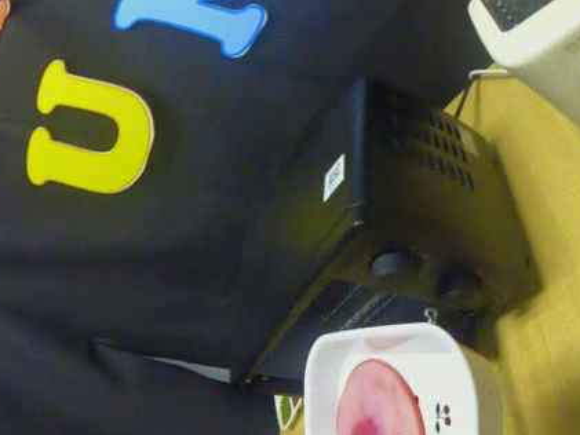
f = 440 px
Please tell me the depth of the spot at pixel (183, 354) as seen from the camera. 113.8 centimeters.
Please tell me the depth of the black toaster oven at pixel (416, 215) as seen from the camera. 30.2 centimeters.
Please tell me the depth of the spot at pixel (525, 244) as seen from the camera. 38.4 centimeters.
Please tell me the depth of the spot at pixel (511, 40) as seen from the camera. 26.5 centimeters.
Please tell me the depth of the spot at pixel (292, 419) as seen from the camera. 74.1 centimeters.
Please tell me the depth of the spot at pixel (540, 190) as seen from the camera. 40.1 centimeters.
